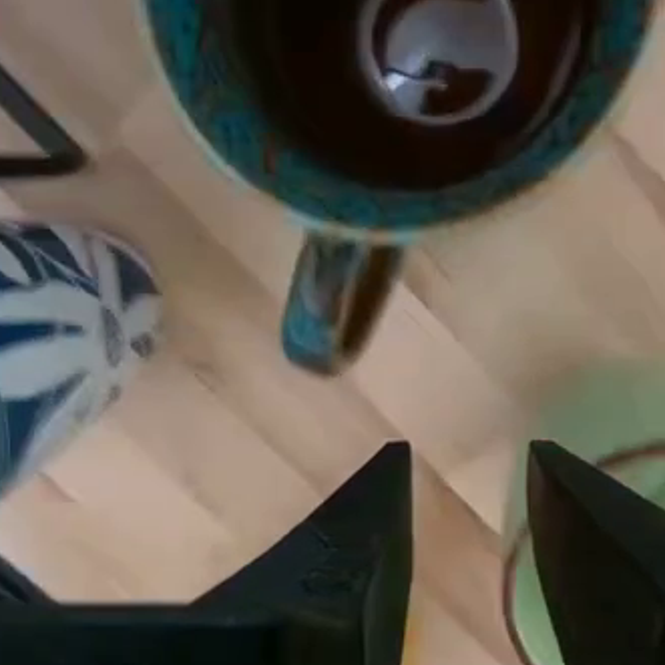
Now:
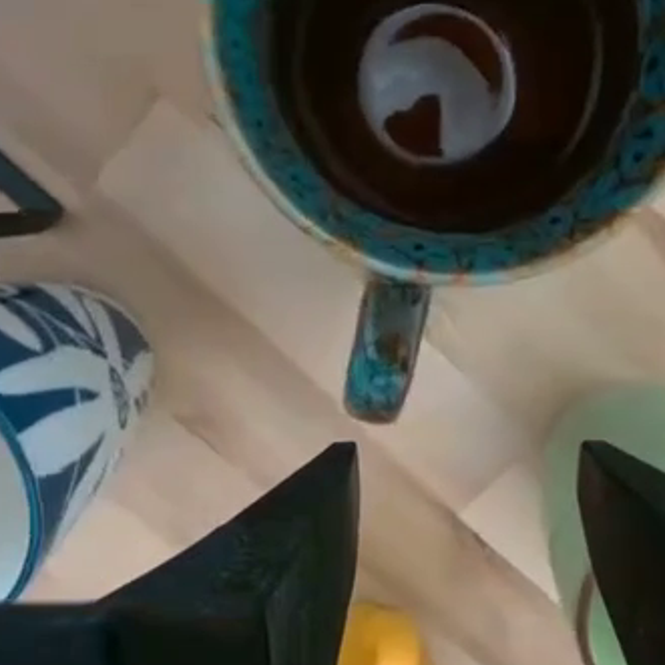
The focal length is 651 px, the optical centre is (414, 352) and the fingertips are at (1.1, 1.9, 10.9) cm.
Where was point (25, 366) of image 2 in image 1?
[6, 299]
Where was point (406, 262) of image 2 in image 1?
[327, 216]
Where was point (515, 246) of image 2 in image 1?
[441, 204]
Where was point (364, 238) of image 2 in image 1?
[292, 192]
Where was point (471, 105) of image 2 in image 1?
[476, 65]
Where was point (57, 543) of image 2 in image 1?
[29, 464]
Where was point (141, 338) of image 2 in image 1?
[150, 283]
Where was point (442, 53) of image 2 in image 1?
[452, 11]
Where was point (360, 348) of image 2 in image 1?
[296, 299]
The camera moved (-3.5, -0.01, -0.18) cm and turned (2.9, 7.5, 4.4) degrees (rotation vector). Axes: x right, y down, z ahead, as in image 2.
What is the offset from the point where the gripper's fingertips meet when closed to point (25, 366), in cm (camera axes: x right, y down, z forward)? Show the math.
Same point in image 1: (6, 299)
Lens distortion: small
Without the rotation = (6, 299) rotated by (-2.9, -7.5, -4.4) degrees = (-125, 366)
Disparity in x = -125 − 25 = -150 px
Pixels from centre = -125 − 414 = -539 px
Depth = (focal length × move right − pixels from centre × move ahead) / disparity = (651 × (-3.5) − (-539) × (-0.18)) / (-150) = (-2278.5 − 97.02) / (-150) = -2375.52 / (-150) = 15.8 cm
Right of the camera = (x − centre x) × depth / focal length = (25 − 414) × 15.8 / 651 = -9.4 cm
Down from the camera = (y − centre y) × depth / focal length = (366 − 352) × 15.8 / 651 = 0.3 cm
From the fingertips = (right, down, depth) − fingertips = (-9.4, 0.3, 15.8) − (1.1, 1.9, 10.9) = (-10.5, -1.6, 4.9) cm
If I closed now, would that point be between the fingertips? no
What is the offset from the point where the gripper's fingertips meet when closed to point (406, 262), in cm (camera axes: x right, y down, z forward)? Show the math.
Same point in image 1: (327, 216)
Lens distortion: small
Without the rotation = (327, 216) rotated by (-2.9, -7.5, -4.4) degrees = (230, 257)
Disparity in x = 230 − 406 = -176 px
Pixels from centre = 230 − 414 = -184 px
Depth = (focal length × move right − pixels from centre × move ahead) / disparity = (651 × (-3.5) − (-184) × (-0.18)) / (-176) = (-2278.5 − 33.12) / (-176) = -2311.62 / (-176) = 13.1 cm
Right of the camera = (x − centre x) × depth / focal length = (406 − 414) × 13.1 / 651 = -0.2 cm
Down from the camera = (y − centre y) × depth / focal length = (262 − 352) × 13.1 / 651 = -1.8 cm
From the fingertips = (right, down, depth) − fingertips = (-0.2, -1.8, 13.1) − (1.1, 1.9, 10.9) = (-1.3, -3.7, 2.2) cm
If I closed now, would that point be between the fingertips? no
